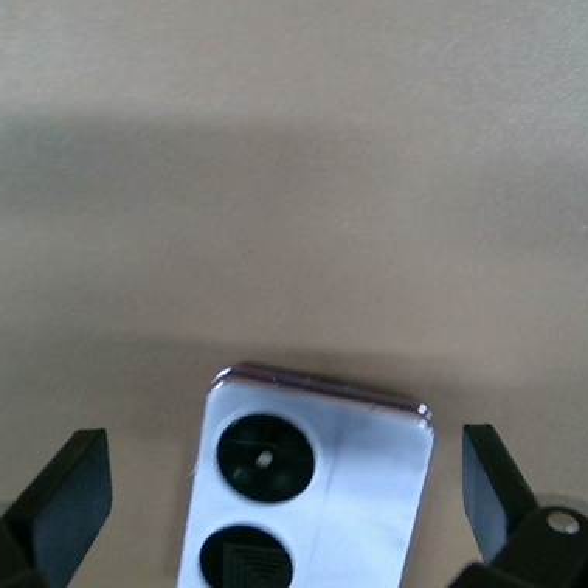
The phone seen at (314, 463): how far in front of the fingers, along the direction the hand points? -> Around 0.8 in to go.
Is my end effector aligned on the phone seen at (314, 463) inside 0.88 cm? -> no
